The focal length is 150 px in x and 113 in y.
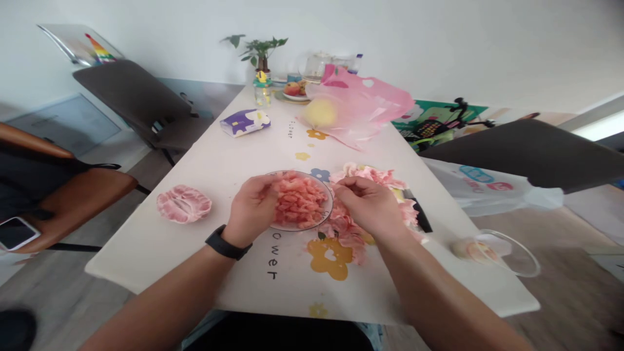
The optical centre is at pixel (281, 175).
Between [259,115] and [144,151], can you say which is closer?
[259,115]

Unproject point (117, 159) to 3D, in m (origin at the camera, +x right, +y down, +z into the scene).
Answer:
(-1.406, -0.183, 1.301)

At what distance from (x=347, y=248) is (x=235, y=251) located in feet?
0.748

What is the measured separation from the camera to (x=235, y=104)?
0.772 m

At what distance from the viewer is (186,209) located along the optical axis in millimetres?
313

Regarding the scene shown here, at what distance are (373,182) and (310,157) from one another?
30.6 centimetres

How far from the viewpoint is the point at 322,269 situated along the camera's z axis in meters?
0.286

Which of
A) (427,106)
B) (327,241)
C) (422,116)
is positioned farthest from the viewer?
(422,116)

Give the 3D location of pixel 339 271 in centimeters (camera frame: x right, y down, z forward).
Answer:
(11.1, 23.9, 28.4)

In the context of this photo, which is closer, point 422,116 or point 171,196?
point 171,196

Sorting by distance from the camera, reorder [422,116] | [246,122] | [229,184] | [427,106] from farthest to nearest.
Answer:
[422,116] > [427,106] > [246,122] > [229,184]

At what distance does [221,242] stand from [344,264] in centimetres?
24.3

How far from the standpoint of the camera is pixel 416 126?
4.374 ft

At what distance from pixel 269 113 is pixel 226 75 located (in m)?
0.695

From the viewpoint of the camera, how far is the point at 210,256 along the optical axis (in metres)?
0.211

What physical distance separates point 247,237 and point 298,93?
0.911 meters

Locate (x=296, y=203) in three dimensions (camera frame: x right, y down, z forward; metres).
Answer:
(0.033, 0.077, 0.318)

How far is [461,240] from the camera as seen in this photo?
1.001 ft

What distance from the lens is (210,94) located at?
1.196m

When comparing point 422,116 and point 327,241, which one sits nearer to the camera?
point 327,241

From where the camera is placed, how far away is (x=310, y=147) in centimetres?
55.0

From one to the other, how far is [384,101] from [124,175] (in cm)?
111.8

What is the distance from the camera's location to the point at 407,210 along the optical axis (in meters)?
0.358
